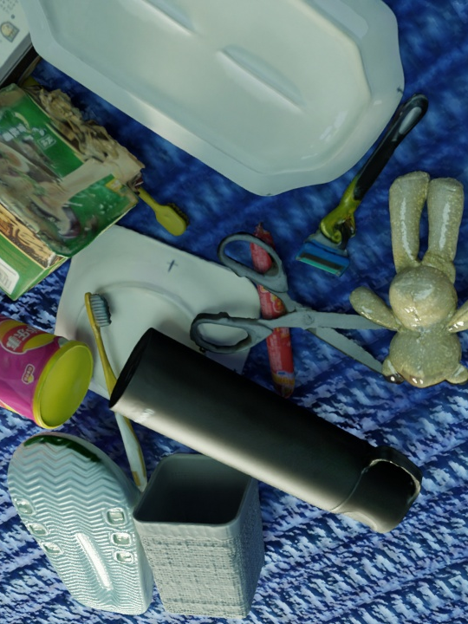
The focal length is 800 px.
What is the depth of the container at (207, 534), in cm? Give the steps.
Edge pixels: (198, 454), (198, 615)
True size across the line of sight ~ 14.0 cm
Size in pixels = 615 - 454 = 161 px
Distance from the camera = focal length * true size / size in pixels = 800 * 14.0 / 161 = 69.6 cm
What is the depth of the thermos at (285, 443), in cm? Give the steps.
Edge pixels: (123, 366), (409, 508)
True size across the line of sight ~ 24.5 cm
Size in pixels = sqrt((409 - 123)**2 + (508 - 366)**2) = 319 px
Distance from the camera = focal length * true size / size in pixels = 800 * 24.5 / 319 = 61.4 cm
